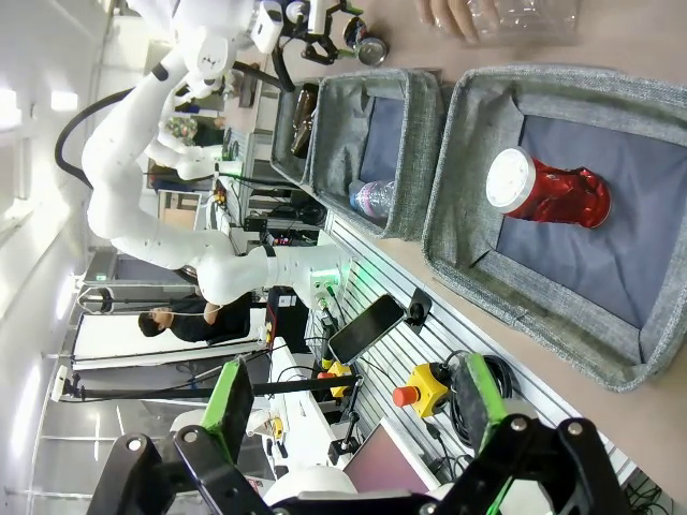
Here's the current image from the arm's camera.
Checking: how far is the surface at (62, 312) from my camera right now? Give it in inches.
142.6 in

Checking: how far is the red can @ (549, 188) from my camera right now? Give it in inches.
10.4 in

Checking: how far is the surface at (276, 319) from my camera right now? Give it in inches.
94.1 in

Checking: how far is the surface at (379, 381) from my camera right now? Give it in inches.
36.1 in

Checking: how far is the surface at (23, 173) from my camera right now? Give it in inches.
97.4 in

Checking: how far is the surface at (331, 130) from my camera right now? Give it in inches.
28.1 in

